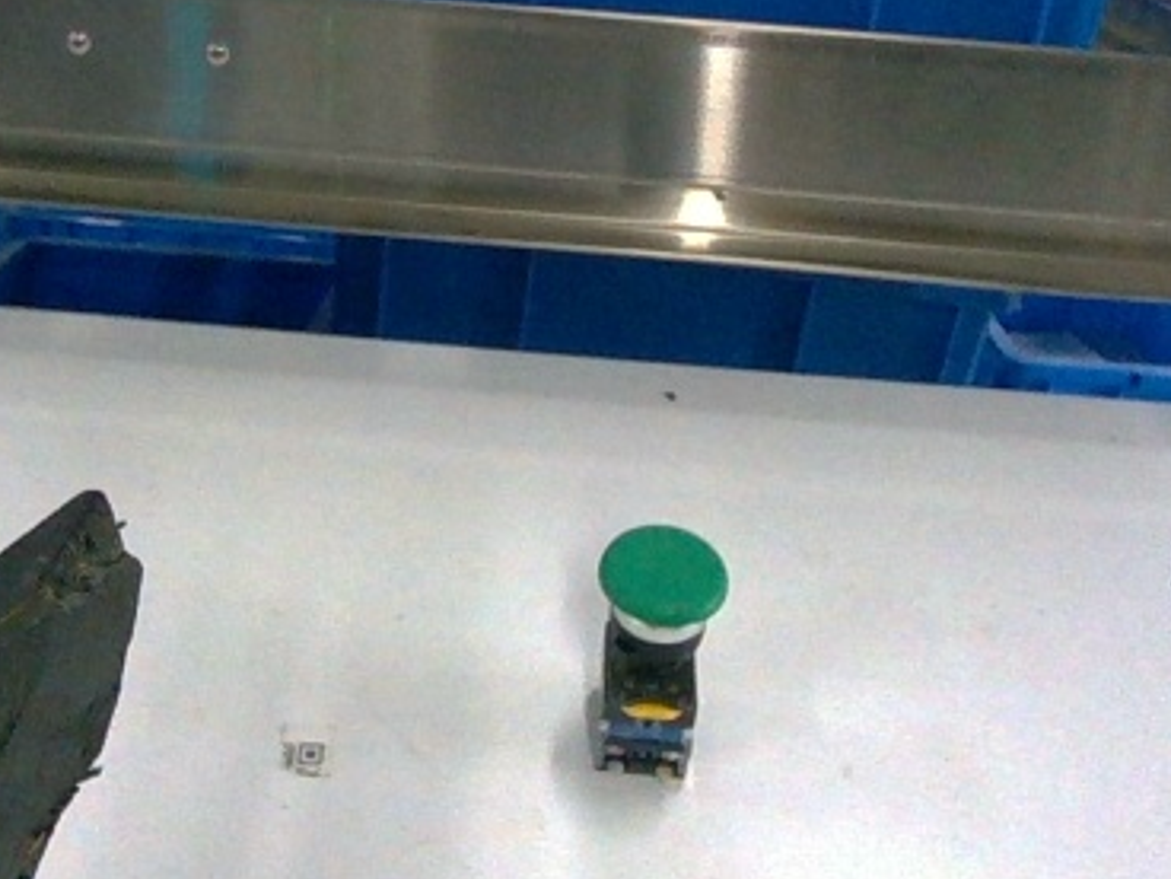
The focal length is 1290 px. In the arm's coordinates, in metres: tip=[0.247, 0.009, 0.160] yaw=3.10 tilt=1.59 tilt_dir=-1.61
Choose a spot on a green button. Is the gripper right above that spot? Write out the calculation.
Green button: pixel (663, 574)
Where the gripper would land: below the image
Gap right in the image: about 0.030 m
Gap up in the image: about 0.205 m
Image right, in the arm's axes = (cos(yaw), sin(yaw)) = (cos(3.10), sin(3.10)) = (-0.999, 0.042)
Image up, in the arm's axes = (-sin(yaw), cos(yaw)) = (-0.042, -0.999)
Move = gap right * image right + gap up * image up = 0.030 * (-0.999, 0.042) + 0.205 * (-0.042, -0.999) = (-0.039, -0.204) m
Target = tip + move = (0.247, 0.009) + (-0.039, -0.204) = (0.208, -0.195) m
Length of the move = sqrt((-0.039)^2 + (-0.204)^2) = 0.208 m
Lined up (within 0.02 m)? 0.208 >= 0.02, so no
